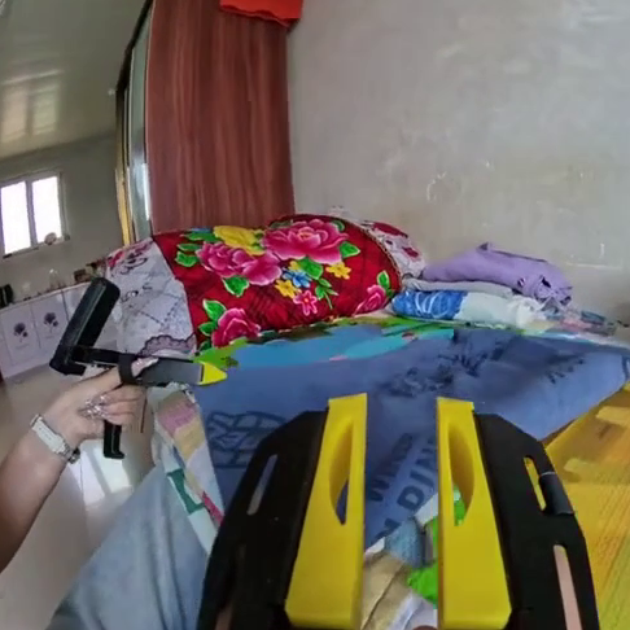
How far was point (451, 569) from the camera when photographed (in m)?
0.05

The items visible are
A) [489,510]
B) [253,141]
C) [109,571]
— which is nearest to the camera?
[489,510]

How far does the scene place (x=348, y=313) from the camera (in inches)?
41.91

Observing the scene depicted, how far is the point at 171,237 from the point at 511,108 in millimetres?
1124

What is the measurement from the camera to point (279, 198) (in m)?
1.84

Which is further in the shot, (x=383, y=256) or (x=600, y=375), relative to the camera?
(x=383, y=256)

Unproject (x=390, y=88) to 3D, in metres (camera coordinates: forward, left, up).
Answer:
(1.337, -0.252, 0.920)

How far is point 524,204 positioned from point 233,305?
903mm

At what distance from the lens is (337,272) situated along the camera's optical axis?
1.10 m

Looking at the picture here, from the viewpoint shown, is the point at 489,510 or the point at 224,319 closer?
the point at 489,510

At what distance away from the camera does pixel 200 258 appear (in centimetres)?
102.7

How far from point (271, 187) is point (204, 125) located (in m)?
0.44

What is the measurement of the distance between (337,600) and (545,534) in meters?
0.04

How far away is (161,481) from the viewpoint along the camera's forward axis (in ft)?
1.70

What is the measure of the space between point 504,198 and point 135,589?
1.31m

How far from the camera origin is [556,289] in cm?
83.5

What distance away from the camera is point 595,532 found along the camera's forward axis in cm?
17.4

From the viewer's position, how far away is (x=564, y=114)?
846 mm

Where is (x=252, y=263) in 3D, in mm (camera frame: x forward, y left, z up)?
(1062, 181, 148)

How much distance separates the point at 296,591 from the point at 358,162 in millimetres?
1662

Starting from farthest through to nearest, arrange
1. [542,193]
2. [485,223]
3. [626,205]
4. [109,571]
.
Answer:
[485,223] > [542,193] > [626,205] > [109,571]

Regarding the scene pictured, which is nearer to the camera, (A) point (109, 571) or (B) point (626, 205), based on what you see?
(A) point (109, 571)

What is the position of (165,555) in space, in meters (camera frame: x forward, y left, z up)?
(0.412, 0.223, -0.307)
